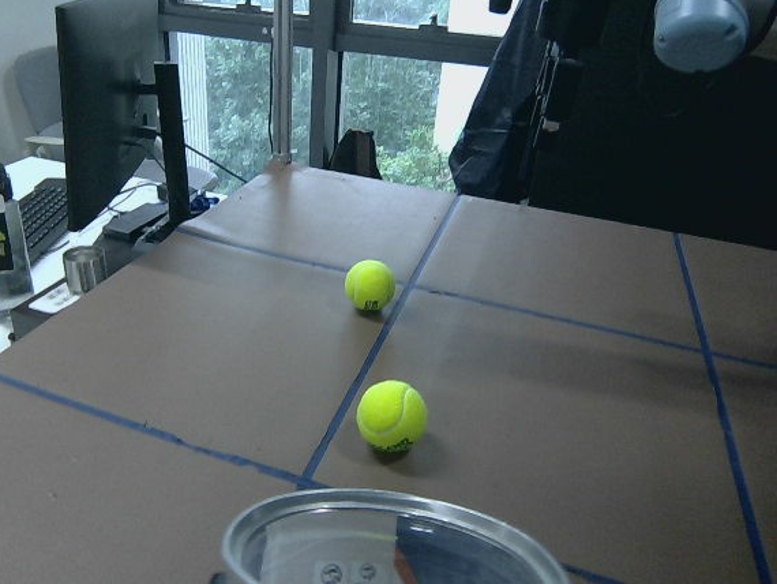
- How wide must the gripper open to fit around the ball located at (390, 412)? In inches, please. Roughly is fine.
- That'd be about 3 in.
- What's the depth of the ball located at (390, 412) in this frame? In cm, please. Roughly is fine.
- I'd estimate 60 cm.
